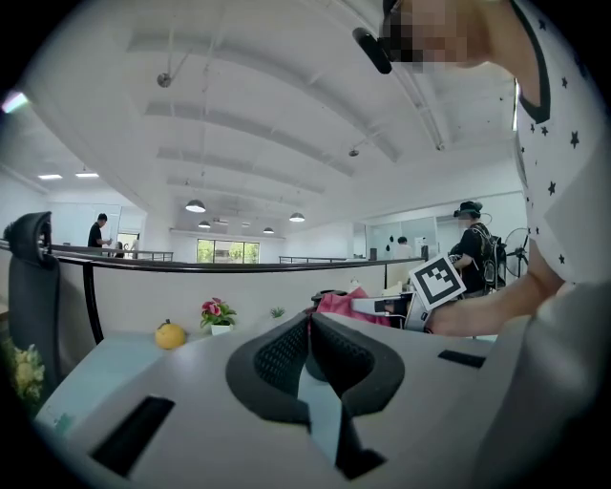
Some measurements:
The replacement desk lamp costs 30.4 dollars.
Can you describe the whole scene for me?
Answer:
A black two-jawed gripper reaches over a pale tabletop with a low partition behind it, in a large white room with hanging lamps. Someone in a star-patterned shirt leans in from the right, their arm near a device with a black-and-white square marker. Other people are standing further back in the room.
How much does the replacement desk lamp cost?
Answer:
30.4 dollars
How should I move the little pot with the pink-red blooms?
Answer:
Hold it gently by the pot, keeping it upright.
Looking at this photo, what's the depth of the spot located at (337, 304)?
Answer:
Approx. 0.27 metres
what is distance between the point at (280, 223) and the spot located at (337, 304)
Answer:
Approx. 6.70 metres
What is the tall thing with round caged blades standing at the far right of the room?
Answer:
Fan
